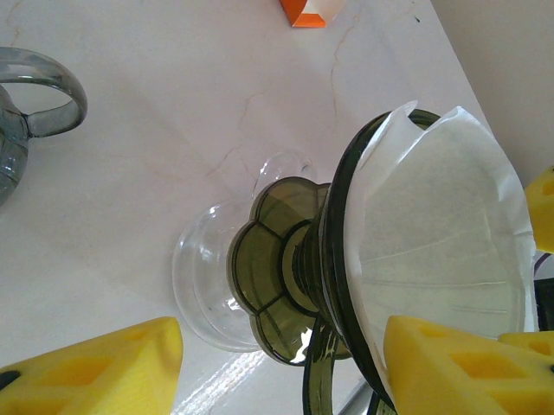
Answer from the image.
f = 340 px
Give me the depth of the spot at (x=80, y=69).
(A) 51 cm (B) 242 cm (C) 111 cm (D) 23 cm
D
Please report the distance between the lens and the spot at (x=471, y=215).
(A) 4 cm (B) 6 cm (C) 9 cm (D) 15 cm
D
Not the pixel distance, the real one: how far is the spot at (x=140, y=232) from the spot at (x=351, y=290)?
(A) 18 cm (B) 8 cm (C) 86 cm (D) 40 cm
A
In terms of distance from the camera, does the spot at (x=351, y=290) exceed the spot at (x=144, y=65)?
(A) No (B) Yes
A
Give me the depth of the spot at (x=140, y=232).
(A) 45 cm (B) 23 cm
B
